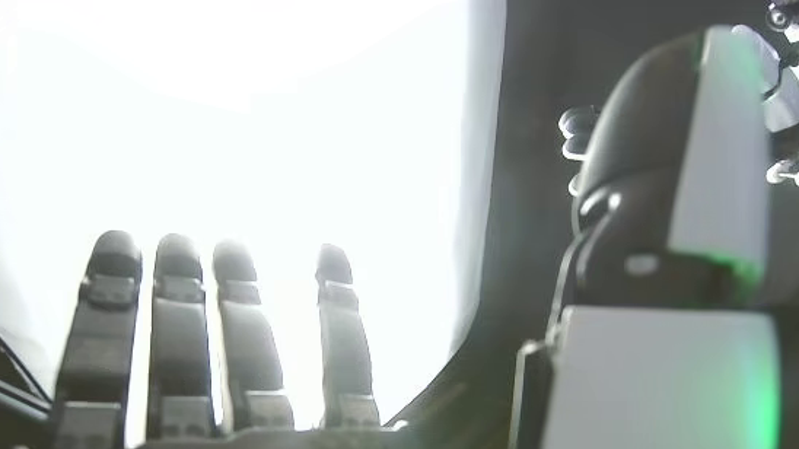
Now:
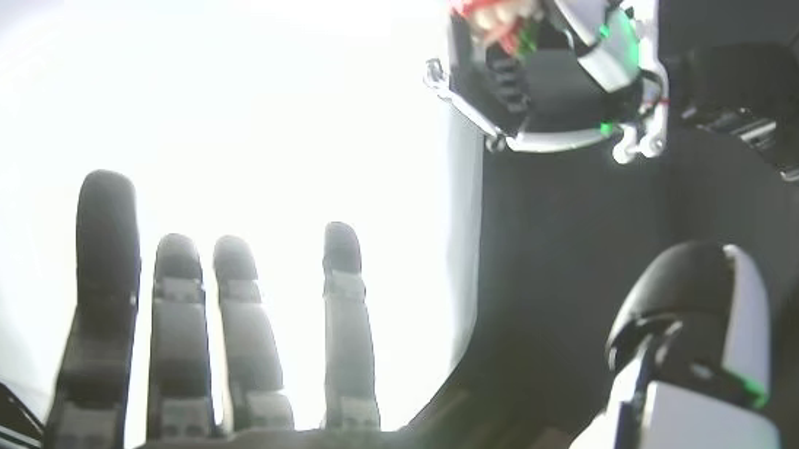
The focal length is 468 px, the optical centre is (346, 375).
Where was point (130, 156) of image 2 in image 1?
[139, 103]
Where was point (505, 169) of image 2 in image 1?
[516, 156]
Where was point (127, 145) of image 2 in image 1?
[137, 90]
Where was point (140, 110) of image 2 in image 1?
[152, 55]
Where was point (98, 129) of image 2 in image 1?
[107, 70]
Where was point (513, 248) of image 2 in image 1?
[520, 236]
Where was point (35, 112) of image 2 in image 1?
[44, 47]
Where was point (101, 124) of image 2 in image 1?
[111, 66]
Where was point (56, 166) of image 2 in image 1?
[62, 105]
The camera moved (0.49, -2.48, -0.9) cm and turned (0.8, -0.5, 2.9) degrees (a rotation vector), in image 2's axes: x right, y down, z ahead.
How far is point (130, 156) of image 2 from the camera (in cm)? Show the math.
Same point in image 1: (139, 103)
Lens distortion: too large to triangulate
Depth by eye ≈ 38.2 cm
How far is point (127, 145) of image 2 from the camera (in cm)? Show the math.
Same point in image 1: (137, 90)
Lens distortion: too large to triangulate
Depth by eye ≈ 37.6 cm
